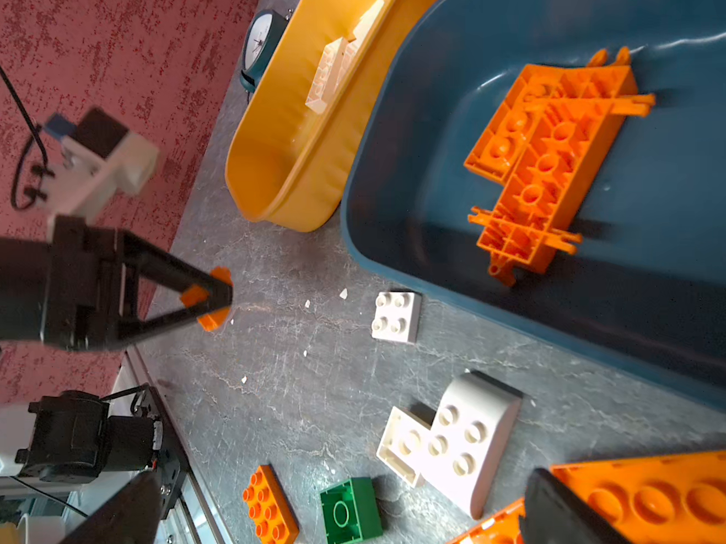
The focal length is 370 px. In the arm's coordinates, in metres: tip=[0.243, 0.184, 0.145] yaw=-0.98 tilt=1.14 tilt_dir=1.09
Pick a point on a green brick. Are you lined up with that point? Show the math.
Green brick: at (347, 502)
Where the gripper would land if lowered vertically: (538, 492)
Gap right in the image ≈ -0.110 m
Gap up in the image ≈ -0.007 m
Image right, in the arm's axes = (cos(yaw), sin(yaw)) = (cos(-0.98), sin(-0.98)) = (0.557, -0.830)
Image up, in the arm's axes = (-sin(yaw), cos(yaw)) = (0.830, 0.557)
Move = gap right × image right + gap up × image up = -0.110 × (0.557, -0.830) + (-0.007) × (0.830, 0.557) = (-0.067, 0.087) m
Goal = tip + move = (0.243, 0.184) + (-0.067, 0.087) = (0.176, 0.271) m
Distance to move = √((-0.067)² + 0.087²) = 0.110 m
Lined up (within 0.02 m)? 0.110 ≥ 0.02, so no
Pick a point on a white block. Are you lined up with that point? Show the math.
White block: at (394, 325)
Where the gripper would land if lowered vertically: (538, 492)
Gap right in the image ≈ -0.067 m
Gap up in the image ≈ 0.093 m
Image right, in the arm's axes = (cos(yaw), sin(yaw)) = (cos(-0.98), sin(-0.98)) = (0.557, -0.830)
Image up, in the arm's axes = (-sin(yaw), cos(yaw)) = (0.830, 0.557)
Move = gap right × image right + gap up × image up = -0.067 × (0.557, -0.830) + 0.093 × (0.830, 0.557) = (0.040, 0.107) m
Goal = tip + move = (0.243, 0.184) + (0.040, 0.107) = (0.283, 0.291) m
Distance to move = √(0.040² + 0.107²) = 0.114 m
Lined up (within 0.02 m)? 0.114 ≥ 0.02, so no
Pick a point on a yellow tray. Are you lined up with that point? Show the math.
Yellow tray: at (299, 188)
Where the gripper would land if lowered vertically: (538, 492)
Gap right in the image ≈ -0.119 m
Gap up in the image ≈ 0.209 m
Image right, in the arm's axes = (cos(yaw), sin(yaw)) = (cos(-0.98), sin(-0.98)) = (0.557, -0.830)
Image up, in the arm's axes = (-sin(yaw), cos(yaw)) = (0.830, 0.557)
Move = gap right × image right + gap up × image up = -0.119 × (0.557, -0.830) + 0.209 × (0.830, 0.557) = (0.107, 0.215) m
Goal = tip + move = (0.243, 0.184) + (0.107, 0.215) = (0.350, 0.399) m
Distance to move = √(0.107² + 0.215²) = 0.240 m
Lined up (within 0.02 m)? 0.240 ≥ 0.02, so no
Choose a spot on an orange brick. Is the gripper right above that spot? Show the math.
Orange brick: at (270, 511)
Where the gripper would land if lowered vertically: (538, 492)
Gap right in the image ≈ -0.202 m
Gap up in the image ≈ -0.016 m
Image right, in the arm's axes = (cos(yaw), sin(yaw)) = (cos(-0.98), sin(-0.98)) = (0.557, -0.830)
Image up, in the arm's axes = (-sin(yaw), cos(yaw)) = (0.830, 0.557)
Move = gap right × image right + gap up × image up = -0.202 × (0.557, -0.830) + (-0.016) × (0.830, 0.557) = (-0.126, 0.159) m
Goal = tip + move = (0.243, 0.184) + (-0.126, 0.159) = (0.117, 0.343) m
Distance to move = √((-0.126)² + 0.159²) = 0.203 m
Lined up (within 0.02 m)? 0.203 ≥ 0.02, so no
